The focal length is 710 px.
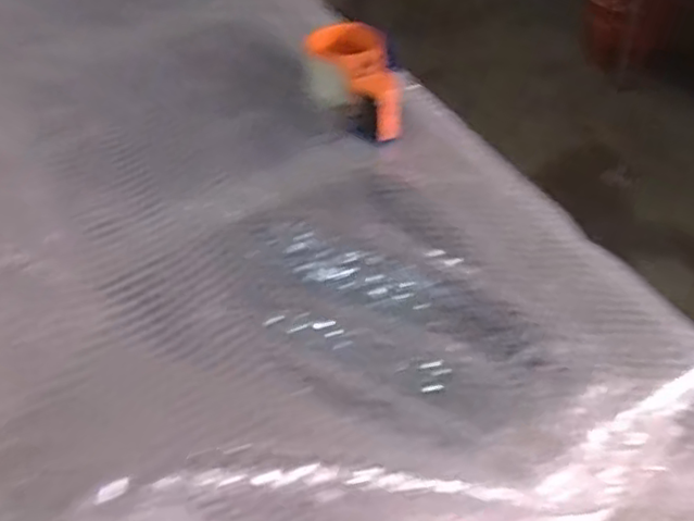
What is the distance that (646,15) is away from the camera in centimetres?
242.5

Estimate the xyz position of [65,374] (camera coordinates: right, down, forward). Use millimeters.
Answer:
(-163, 66, 427)

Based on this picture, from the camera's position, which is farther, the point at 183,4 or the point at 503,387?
the point at 183,4

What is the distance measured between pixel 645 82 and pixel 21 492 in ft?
8.701

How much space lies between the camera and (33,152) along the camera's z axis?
0.615 metres

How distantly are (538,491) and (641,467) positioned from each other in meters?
0.136

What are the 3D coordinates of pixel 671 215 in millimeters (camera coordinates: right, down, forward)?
(1014, -138, 2154)

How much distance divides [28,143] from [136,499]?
402 mm

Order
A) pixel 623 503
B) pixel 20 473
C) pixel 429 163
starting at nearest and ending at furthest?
pixel 20 473 < pixel 623 503 < pixel 429 163

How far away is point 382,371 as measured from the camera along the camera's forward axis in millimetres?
512

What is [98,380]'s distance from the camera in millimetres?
434

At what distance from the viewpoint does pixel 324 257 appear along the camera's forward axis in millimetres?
599

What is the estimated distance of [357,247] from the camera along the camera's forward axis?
603 millimetres

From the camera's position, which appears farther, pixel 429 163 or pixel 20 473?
pixel 429 163

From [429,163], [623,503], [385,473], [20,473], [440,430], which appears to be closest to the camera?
[20,473]

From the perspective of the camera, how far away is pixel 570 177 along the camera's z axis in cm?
220.9

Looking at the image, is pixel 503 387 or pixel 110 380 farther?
pixel 503 387

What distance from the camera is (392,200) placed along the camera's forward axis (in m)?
0.646

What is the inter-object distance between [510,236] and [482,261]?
43 millimetres

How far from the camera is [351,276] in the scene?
1.920 ft

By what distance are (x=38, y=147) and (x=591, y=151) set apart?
74.07 inches

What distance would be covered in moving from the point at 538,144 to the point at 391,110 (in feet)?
5.248

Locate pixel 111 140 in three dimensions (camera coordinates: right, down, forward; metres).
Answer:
(-0.230, -0.118, 0.705)
